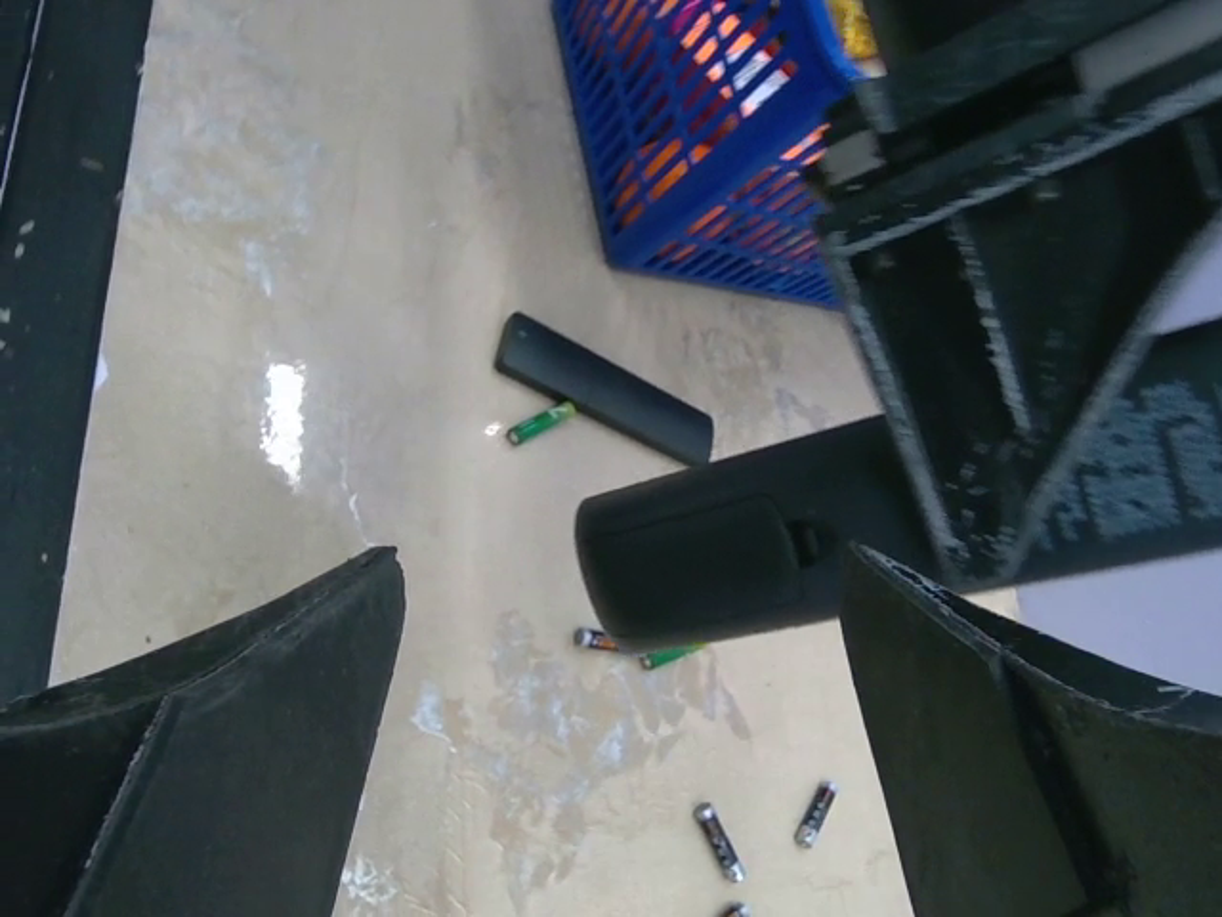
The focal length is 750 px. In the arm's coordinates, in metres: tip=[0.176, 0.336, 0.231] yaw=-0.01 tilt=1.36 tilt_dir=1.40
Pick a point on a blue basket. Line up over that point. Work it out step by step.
Blue basket: pixel (701, 96)
Where the gripper would land: (311, 688)
Offset right in the image ~ 0.121 m
Offset up in the image ~ 0.310 m
Image right, in the arm's axes = (cos(yaw), sin(yaw)) = (cos(-0.01), sin(-0.01)) = (1.000, -0.010)
Image up, in the arm's axes = (-sin(yaw), cos(yaw)) = (0.010, 1.000)
Move = offset right * image right + offset up * image up = 0.121 * (1.000, -0.010) + 0.310 * (0.010, 1.000) = (0.124, 0.309) m
Target = tip + move = (0.176, 0.336) + (0.124, 0.309) = (0.300, 0.645) m
Length of the move = sqrt(0.124**2 + 0.309**2) = 0.333 m
Lined up before moving (within 0.02 m)? 0.333 >= 0.02, so no
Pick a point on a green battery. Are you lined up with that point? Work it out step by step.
Green battery: pixel (531, 428)
Where the gripper would land: (311, 688)
Offset right in the image ~ 0.089 m
Offset up in the image ~ 0.142 m
Image right, in the arm's axes = (cos(yaw), sin(yaw)) = (cos(-0.01), sin(-0.01)) = (1.000, -0.010)
Image up, in the arm's axes = (-sin(yaw), cos(yaw)) = (0.010, 1.000)
Move = offset right * image right + offset up * image up = 0.089 * (1.000, -0.010) + 0.142 * (0.010, 1.000) = (0.090, 0.141) m
Target = tip + move = (0.176, 0.336) + (0.090, 0.141) = (0.266, 0.477) m
Length of the move = sqrt(0.090**2 + 0.141**2) = 0.167 m
Lined up (within 0.02 m)? 0.167 >= 0.02, so no
